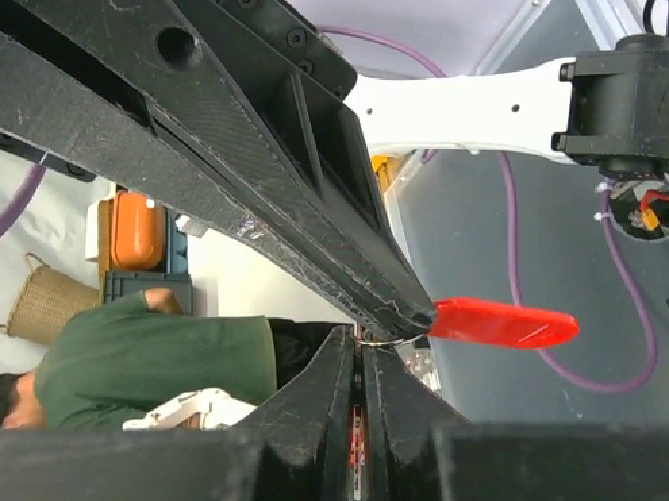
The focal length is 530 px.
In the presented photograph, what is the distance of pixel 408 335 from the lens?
0.126 meters

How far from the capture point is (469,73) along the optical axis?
709 millimetres

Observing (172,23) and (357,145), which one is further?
(357,145)

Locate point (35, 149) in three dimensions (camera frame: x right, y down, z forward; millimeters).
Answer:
(-78, -26, 144)

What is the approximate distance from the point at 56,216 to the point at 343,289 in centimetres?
277.7

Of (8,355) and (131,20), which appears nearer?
(131,20)

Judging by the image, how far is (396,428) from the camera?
73mm

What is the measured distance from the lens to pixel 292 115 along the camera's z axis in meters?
0.143

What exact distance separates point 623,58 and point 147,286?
2102 mm

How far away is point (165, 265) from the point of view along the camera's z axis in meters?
2.346

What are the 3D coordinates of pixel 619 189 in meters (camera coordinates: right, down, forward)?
(0.262, -0.056, 0.473)

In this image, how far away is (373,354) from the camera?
0.113 metres

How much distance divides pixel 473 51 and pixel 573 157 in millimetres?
374

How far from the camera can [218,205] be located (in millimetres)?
125

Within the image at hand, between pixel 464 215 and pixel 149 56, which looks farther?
pixel 464 215

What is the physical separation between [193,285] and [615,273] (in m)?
2.049

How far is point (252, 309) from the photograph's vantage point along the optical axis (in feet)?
7.771

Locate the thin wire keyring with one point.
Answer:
(380, 339)
